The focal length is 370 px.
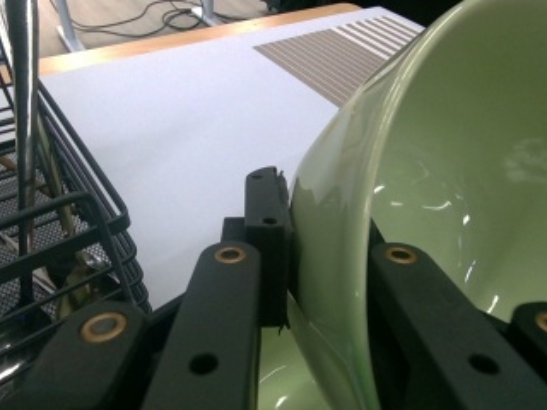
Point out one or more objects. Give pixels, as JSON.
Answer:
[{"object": "pale green bowl", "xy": [505, 171]}]

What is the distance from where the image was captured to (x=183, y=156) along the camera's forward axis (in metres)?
0.334

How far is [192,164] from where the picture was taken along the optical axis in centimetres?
32.7

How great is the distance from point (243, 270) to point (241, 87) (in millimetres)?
383

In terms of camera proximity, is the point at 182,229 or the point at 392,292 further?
the point at 182,229

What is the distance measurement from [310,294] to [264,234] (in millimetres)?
17

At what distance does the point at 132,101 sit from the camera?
38.3 centimetres

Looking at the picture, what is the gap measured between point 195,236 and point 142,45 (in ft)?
1.169

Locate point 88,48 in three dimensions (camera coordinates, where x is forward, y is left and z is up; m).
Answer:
(1.758, 0.890, 0.751)

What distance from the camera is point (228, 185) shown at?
12.38 inches

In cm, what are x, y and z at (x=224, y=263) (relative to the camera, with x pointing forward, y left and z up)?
(7.5, 1.0, -1.2)

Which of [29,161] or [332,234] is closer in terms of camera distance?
[332,234]

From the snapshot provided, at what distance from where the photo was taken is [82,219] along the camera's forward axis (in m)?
0.238

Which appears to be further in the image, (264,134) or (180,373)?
(264,134)

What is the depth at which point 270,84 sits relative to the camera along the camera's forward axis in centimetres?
43.6

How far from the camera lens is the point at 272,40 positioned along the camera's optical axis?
1.713 feet

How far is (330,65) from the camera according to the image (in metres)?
0.486

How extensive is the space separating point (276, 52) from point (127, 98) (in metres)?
0.212
